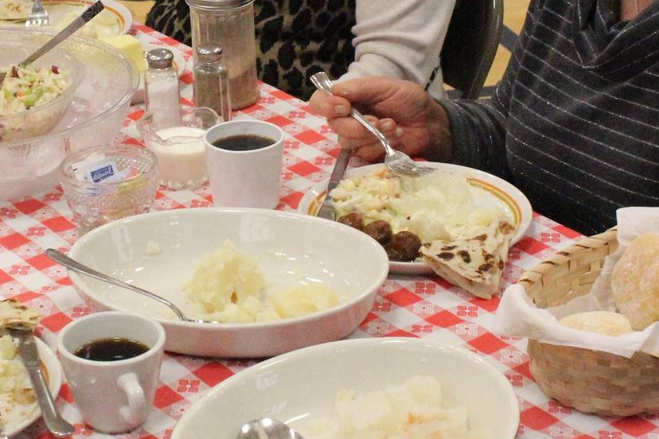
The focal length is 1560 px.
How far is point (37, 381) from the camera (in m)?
1.524
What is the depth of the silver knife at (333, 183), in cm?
193.8
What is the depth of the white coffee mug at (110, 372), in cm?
145.9
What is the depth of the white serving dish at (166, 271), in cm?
175.5
